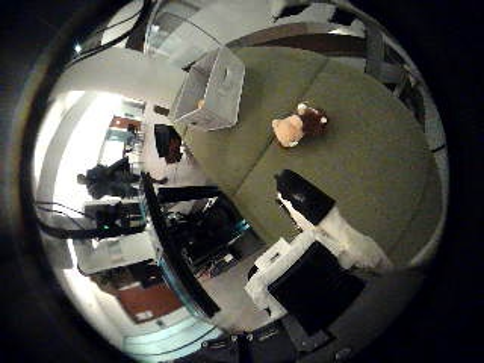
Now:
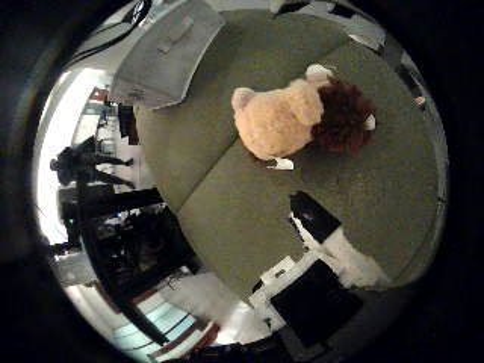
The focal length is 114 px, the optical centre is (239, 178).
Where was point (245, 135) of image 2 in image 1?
[281, 139]
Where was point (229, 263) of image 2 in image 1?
[274, 219]
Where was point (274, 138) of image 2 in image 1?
[289, 135]
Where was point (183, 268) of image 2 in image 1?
[227, 257]
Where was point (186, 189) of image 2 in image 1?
[243, 175]
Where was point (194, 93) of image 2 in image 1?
[241, 119]
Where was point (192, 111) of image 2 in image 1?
[243, 130]
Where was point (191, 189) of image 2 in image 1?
[246, 174]
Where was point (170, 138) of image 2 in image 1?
[228, 147]
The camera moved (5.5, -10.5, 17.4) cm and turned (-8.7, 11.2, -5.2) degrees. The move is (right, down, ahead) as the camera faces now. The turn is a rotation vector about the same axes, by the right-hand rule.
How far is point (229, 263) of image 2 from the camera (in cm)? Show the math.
In image 1: (274, 219)
Lens distortion: too large to triangulate
Estimated depth ≈ 21.7 cm
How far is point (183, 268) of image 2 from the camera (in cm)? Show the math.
In image 1: (227, 257)
Lens distortion: too large to triangulate
Estimated depth ≈ 45.6 cm
